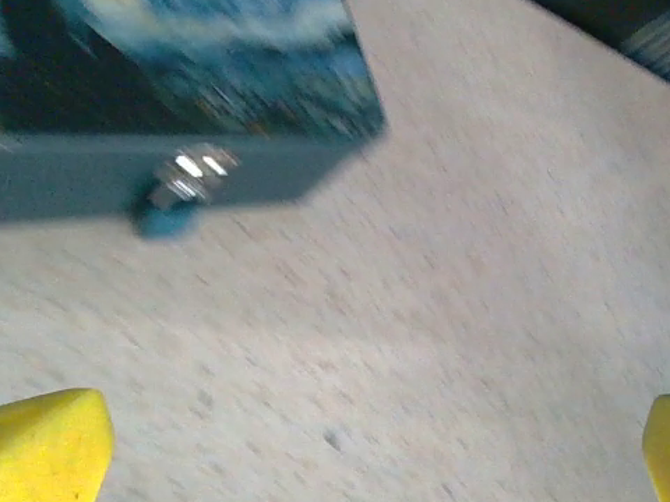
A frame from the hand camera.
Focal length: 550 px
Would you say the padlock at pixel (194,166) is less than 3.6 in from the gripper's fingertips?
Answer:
No.
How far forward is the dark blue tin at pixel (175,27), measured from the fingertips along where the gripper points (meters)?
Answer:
~0.149 m.
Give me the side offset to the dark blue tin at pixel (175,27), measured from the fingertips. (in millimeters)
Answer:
Left by 78 mm.
